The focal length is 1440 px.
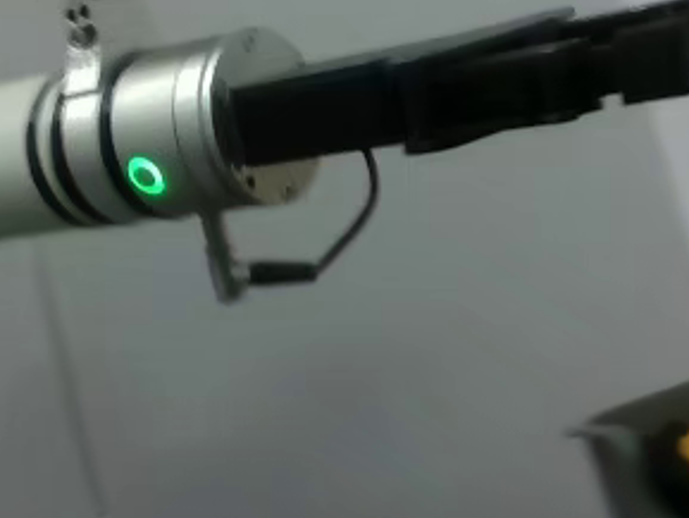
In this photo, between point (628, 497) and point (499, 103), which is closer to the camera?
point (499, 103)

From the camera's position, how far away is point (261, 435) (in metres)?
0.813

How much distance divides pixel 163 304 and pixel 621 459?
344 mm

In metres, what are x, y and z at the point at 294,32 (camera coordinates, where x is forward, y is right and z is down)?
(0.849, -0.030, -0.134)

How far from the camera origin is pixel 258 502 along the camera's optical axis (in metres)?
0.808

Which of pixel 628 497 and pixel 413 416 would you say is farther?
pixel 413 416

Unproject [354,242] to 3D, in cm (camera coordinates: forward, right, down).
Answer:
(84.7, 0.6, -1.0)

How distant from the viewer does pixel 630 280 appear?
90.3 cm

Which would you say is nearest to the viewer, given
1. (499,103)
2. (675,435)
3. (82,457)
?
(499,103)

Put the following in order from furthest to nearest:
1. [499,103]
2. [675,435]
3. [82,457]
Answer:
[82,457] → [675,435] → [499,103]

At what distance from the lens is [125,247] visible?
2.624 ft

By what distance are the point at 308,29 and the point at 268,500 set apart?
274 millimetres

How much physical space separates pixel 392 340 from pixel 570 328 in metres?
0.117

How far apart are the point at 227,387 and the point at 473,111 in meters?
0.418

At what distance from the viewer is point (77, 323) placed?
0.785 metres

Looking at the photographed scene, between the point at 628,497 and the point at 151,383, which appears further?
the point at 151,383

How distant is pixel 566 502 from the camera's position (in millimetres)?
872

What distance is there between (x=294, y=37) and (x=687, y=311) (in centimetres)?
30.3

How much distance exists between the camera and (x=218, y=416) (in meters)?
0.806

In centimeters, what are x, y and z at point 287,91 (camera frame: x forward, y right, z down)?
(44.4, -1.8, -5.2)

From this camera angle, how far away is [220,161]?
1.489ft

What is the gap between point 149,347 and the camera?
79.7 cm

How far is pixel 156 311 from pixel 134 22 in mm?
308
